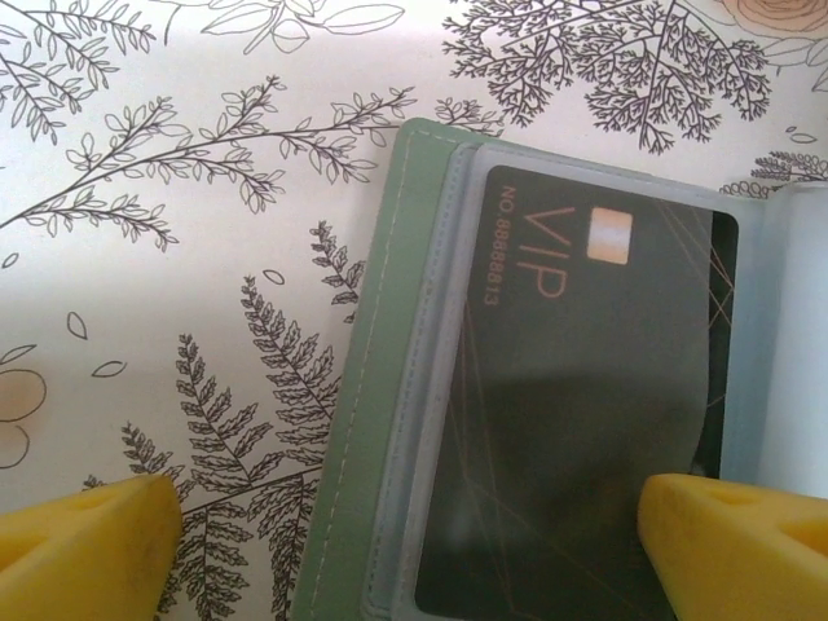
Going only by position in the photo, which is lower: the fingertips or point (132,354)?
The fingertips.
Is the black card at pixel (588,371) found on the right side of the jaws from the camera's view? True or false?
True.
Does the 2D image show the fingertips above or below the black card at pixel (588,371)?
Below.
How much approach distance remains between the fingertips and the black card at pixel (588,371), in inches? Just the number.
0.5
